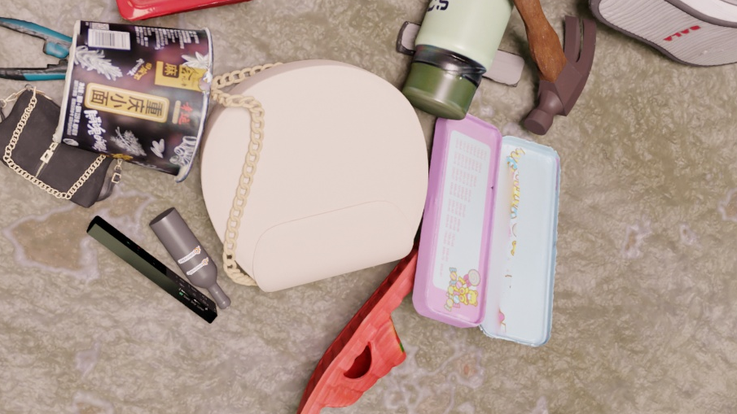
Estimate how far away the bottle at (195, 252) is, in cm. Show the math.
Opposite edges: (160, 214), (226, 308)
Physical size ~ 11.3 cm
Size in the image = sqrt((226 - 160)**2 + (308 - 214)**2) = 115 px
Focal length ~ 750 px
Distance = focal length * physical size / size in the image = 750 * 11.3 / 115 = 73.7 cm
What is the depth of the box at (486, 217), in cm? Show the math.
Opposite edges: (488, 122), (465, 327)
Physical size ~ 20.3 cm
Size in the image = sqrt((488 - 465)**2 + (327 - 122)**2) = 206 px
Distance = focal length * physical size / size in the image = 750 * 20.3 / 206 = 73.9 cm
